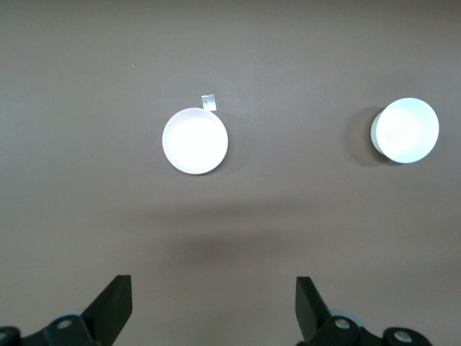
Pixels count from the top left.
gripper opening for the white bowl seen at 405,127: 117 millimetres
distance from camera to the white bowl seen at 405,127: 540 millimetres
